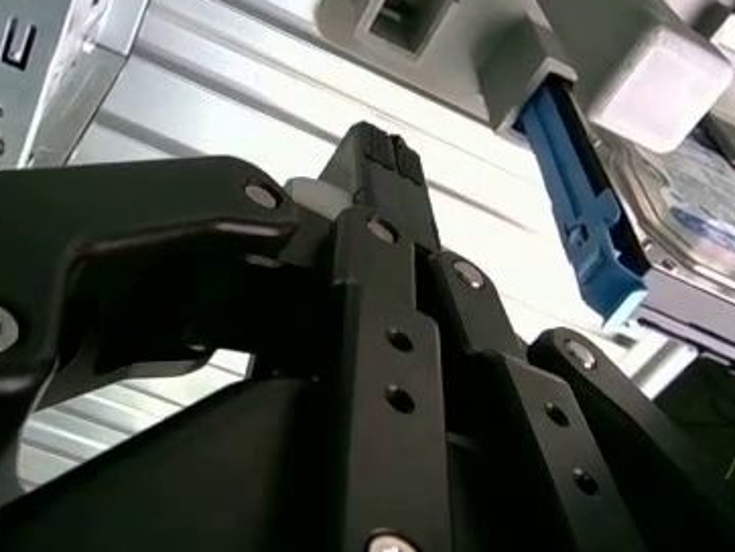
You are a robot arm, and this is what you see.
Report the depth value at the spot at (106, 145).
Approx. 37.0cm.
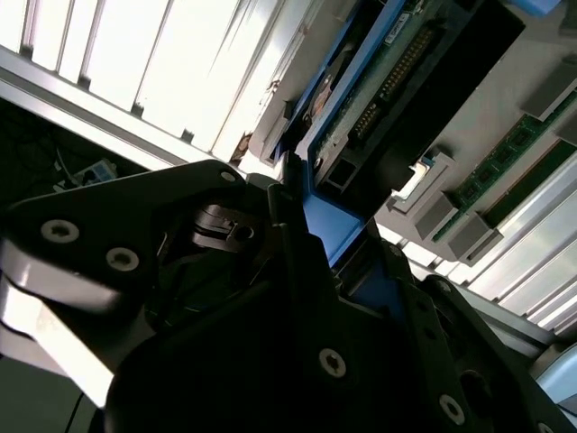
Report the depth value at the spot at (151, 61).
Approx. 24.2cm.
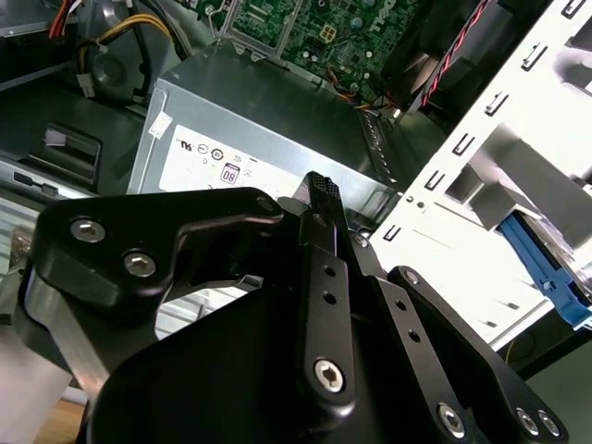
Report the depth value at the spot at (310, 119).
Approx. 23.3cm.
